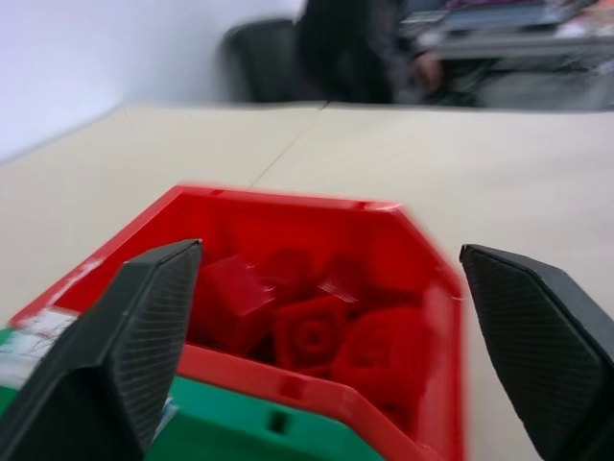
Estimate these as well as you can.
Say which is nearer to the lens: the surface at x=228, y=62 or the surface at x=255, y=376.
surface at x=255, y=376

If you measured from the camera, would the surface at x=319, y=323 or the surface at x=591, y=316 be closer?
surface at x=591, y=316

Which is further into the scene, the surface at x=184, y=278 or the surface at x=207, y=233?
surface at x=207, y=233

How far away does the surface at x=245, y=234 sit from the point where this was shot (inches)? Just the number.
9.4

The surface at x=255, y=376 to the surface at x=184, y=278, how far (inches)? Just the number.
2.1

